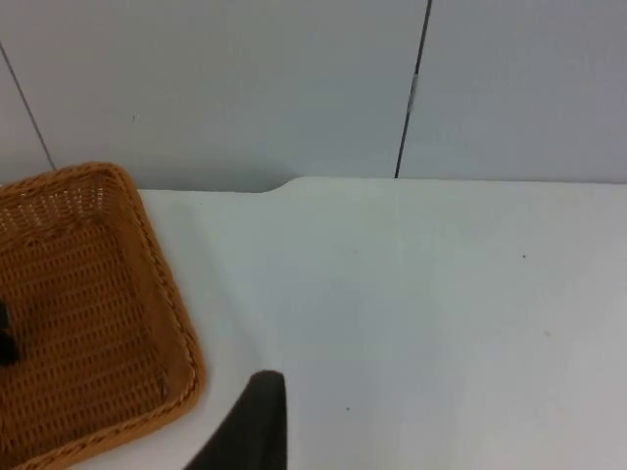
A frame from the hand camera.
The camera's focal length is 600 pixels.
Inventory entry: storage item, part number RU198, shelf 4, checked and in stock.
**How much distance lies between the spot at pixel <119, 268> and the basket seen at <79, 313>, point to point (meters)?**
0.060

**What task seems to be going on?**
The gripper seems to be working over a white table, perhaps to move something into or out of the basket.

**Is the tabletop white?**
Yes, the tabletop is white.

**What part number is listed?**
RU198

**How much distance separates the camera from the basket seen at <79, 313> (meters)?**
0.573

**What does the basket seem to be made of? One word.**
Wicker

